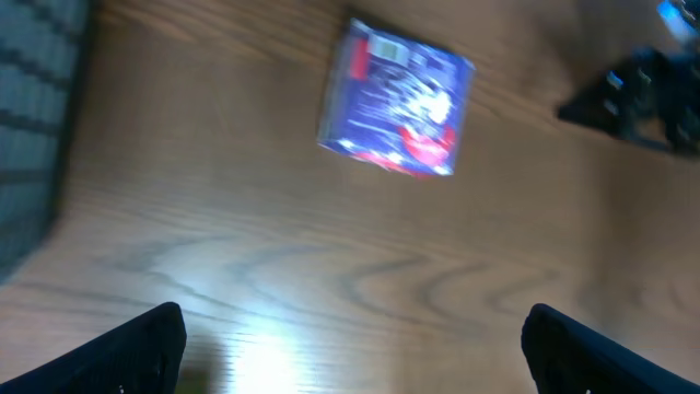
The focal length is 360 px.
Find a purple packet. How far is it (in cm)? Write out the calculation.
Pixel: (399, 83)
Edge pixels: (380, 164), (415, 40)
Size in the image = √((415 − 380)² + (164 − 40)²) = 129 px
Physical size ≈ 12.5 cm
Depth = focal length × physical size / size in the image = 360 × 12.5 / 129 = 34.9 cm
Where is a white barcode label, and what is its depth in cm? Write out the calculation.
Pixel: (387, 49)
Edge pixels: (369, 43), (408, 57)
Size in the image = √((408 − 369)² + (57 − 43)²) = 41 px
Physical size ≈ 4.0 cm
Depth = focal length × physical size / size in the image = 360 × 4.0 / 41 = 35.1 cm
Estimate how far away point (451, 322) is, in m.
0.431
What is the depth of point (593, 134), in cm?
47.9
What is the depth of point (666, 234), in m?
0.525
